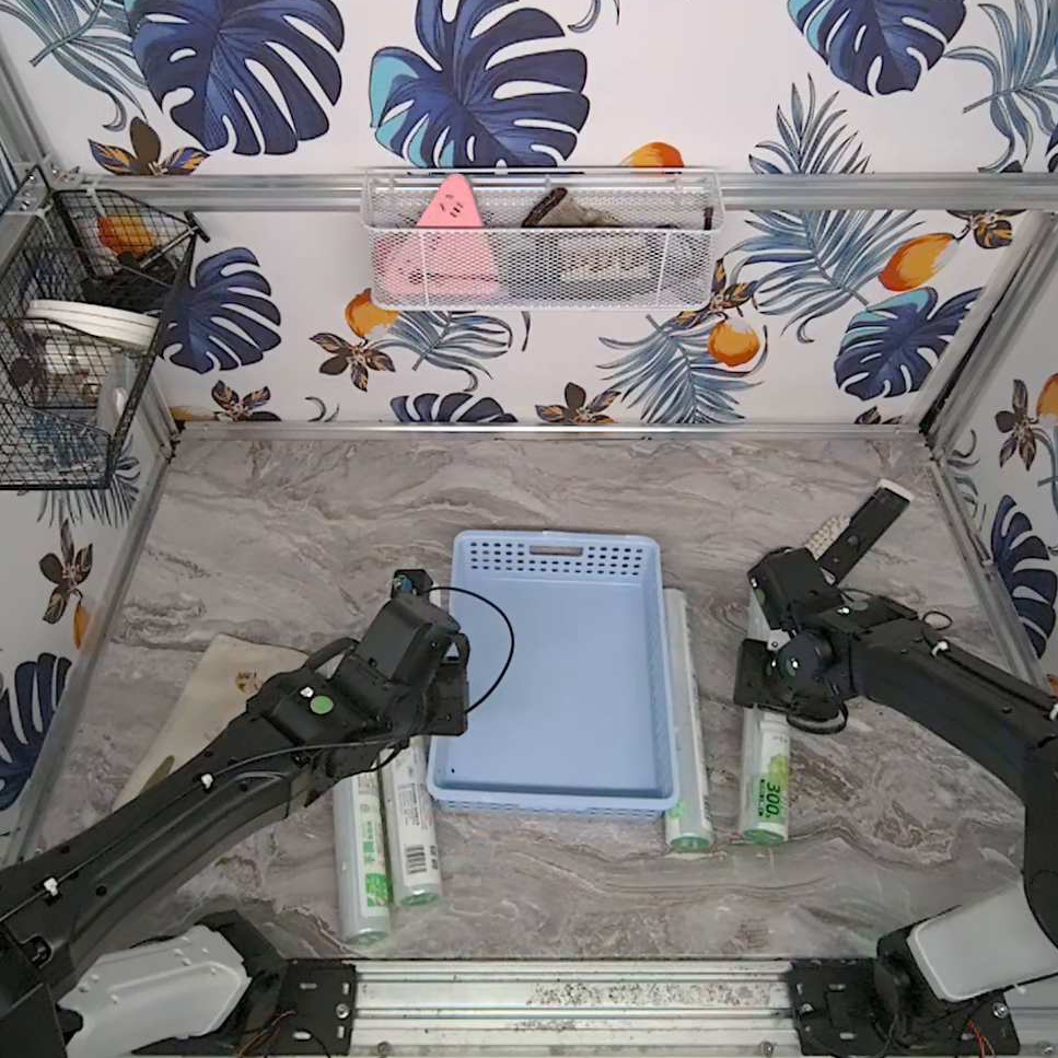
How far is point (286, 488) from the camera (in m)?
1.17
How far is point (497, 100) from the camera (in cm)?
89.4
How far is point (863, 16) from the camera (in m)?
0.83
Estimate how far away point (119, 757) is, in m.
0.91
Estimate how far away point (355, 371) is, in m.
1.21
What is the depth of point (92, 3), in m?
0.82
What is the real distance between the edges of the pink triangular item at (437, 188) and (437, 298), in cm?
11.7
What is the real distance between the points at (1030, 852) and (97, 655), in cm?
100.5
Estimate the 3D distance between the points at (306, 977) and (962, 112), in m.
1.14
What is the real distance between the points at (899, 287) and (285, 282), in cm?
82.0
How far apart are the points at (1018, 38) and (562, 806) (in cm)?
92.5
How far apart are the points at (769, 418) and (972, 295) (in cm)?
31.6
